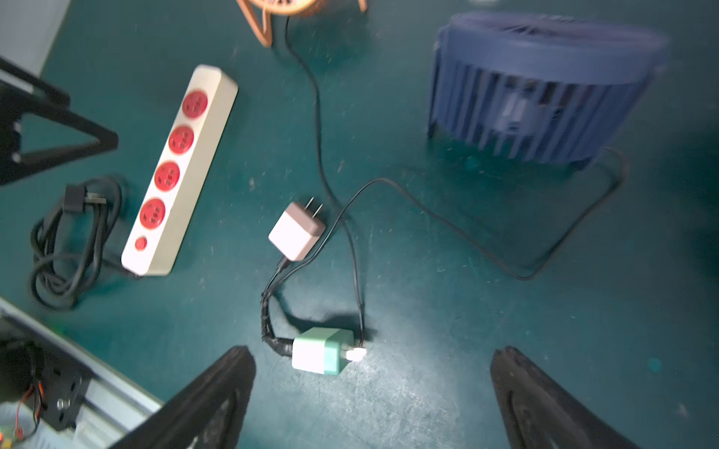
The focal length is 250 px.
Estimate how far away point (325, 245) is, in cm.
28.1
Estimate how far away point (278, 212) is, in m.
0.302
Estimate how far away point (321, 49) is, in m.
0.327
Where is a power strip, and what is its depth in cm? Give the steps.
Pixel: (151, 250)
Edge pixels: (141, 275), (219, 69)
Span in the image = sqrt((219 - 141)^2 + (275 - 69)^2) = 220 px
Actual span: about 25.2 cm
Distance from the camera = focal length * actual span / span in the image = 250 * 25.2 / 220 = 28.6 cm
